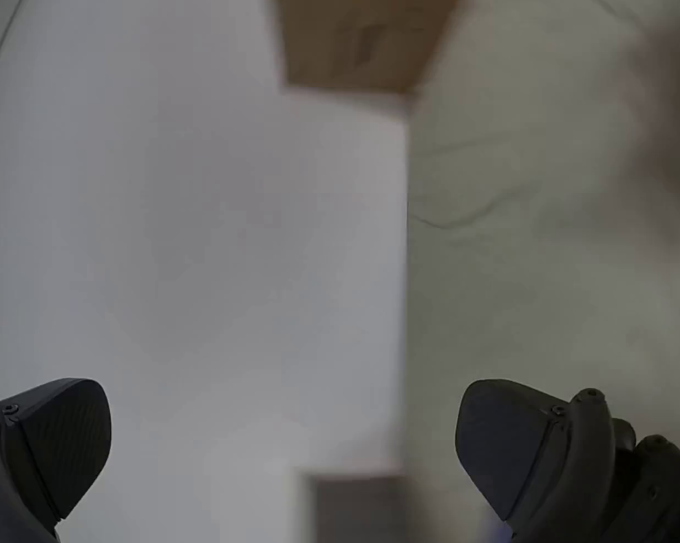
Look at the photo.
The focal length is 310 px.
Not the pixel distance, the real one: how far is the spot at pixel <208, 409> from the spot at pixel <57, 71> (mm)? No need to be exact.

1890 millimetres.

I'm wondering how far the spot at pixel <158, 295> is from the spot at pixel <386, 378>. Report lengths in mm. No need to be exact.

933 millimetres.

How far away does the spot at pixel <425, 386> sit from the point where this was shot (mm)? No need to be exact.

976 millimetres.

So how far away from us is the spot at pixel <336, 177> in this picture (mm)? No need to be exact.

1113 millimetres.

what is distance of the spot at pixel <57, 71> to the camera
Report lengths in mm. No need to be exact.

936 millimetres.

What's the z-distance of the spot at pixel <158, 295> from the camera (mm)? No need to be exact.

1081 millimetres.

Camera distance of the spot at pixel <208, 409> (mm)? No need to be exact.

1112 millimetres.

